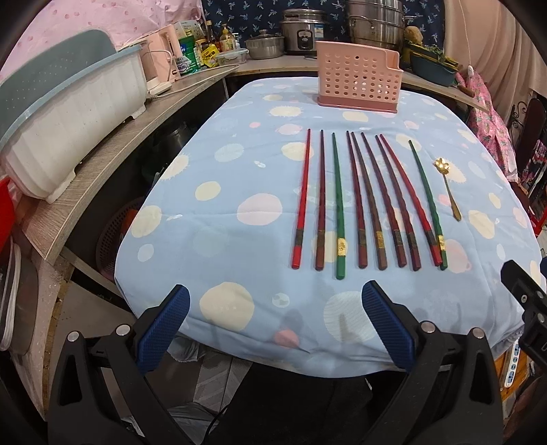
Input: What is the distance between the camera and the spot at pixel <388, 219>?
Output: I'd say 20.2 centimetres.
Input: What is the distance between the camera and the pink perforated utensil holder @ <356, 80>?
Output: I'd say 32.9 centimetres.
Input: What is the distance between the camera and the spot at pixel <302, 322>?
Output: I'd say 15.2 centimetres.
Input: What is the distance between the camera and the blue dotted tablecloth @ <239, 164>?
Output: I'd say 28.1 centimetres.
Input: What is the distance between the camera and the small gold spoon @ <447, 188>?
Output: I'd say 22.2 centimetres.
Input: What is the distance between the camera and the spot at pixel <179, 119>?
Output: I'd say 59.2 centimetres.
